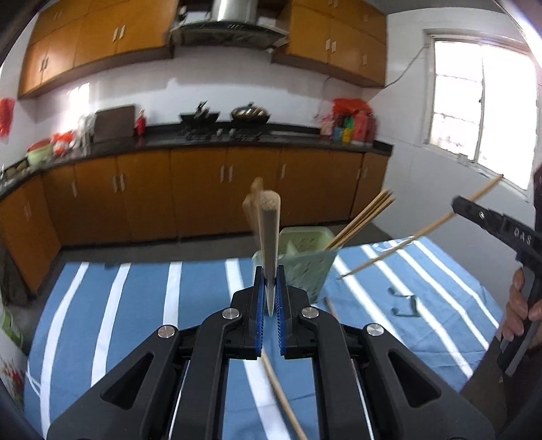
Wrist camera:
[request] what is distance of the spot at pixel (x=251, y=82) to the camera
[m] Roughly is fine.
[reply] Roughly 1.6 meters
[request] please estimate depth for the spot at pixel (x=308, y=92)
[m] Roughly is fine.
[reply] Roughly 1.8 meters
[request] What distance is the spot at pixel (x=316, y=267) from the camera at? [m] Roughly is fine.
[reply] Roughly 0.3 meters
[request] What depth does the camera see the spot at pixel (x=203, y=152) at? [m] Roughly is fine.
[reply] Roughly 1.2 meters
[request] How far does the camera sit from the spot at pixel (x=309, y=50)? [m] Roughly is fine.
[reply] Roughly 1.3 meters
